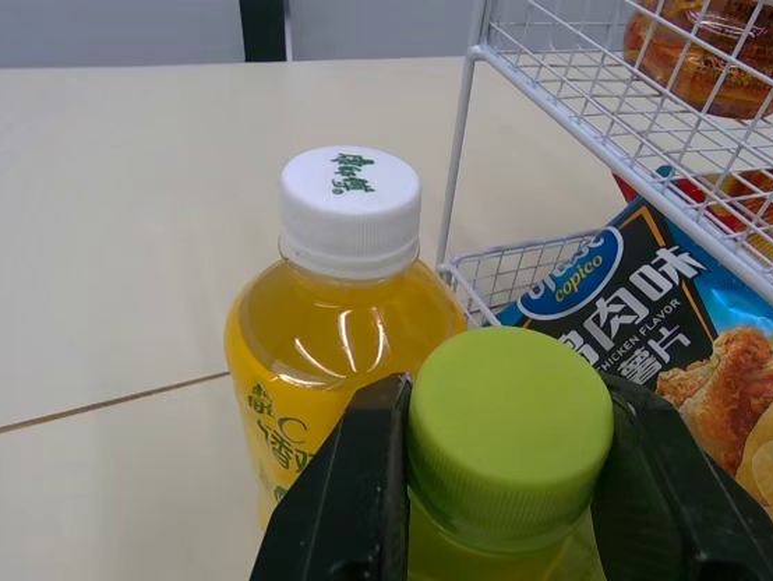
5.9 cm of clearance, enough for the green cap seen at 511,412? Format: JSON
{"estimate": true}
